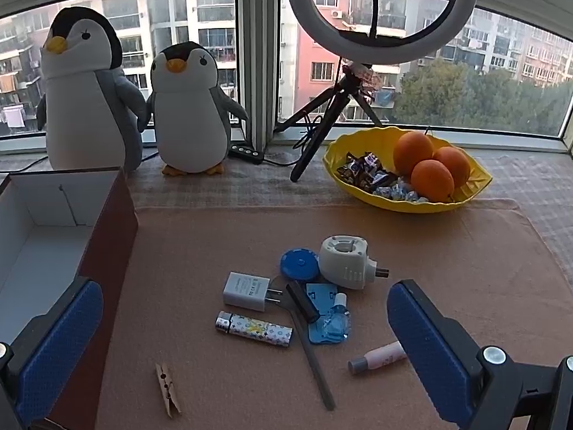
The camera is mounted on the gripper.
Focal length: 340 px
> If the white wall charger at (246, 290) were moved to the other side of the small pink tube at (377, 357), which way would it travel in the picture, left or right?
Right
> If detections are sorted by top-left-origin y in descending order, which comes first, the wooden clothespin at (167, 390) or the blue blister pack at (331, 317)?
The wooden clothespin
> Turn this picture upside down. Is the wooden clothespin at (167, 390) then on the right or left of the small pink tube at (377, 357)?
Right
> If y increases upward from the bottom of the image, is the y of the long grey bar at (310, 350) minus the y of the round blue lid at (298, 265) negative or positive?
Negative
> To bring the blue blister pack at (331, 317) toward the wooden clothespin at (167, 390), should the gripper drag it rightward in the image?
No
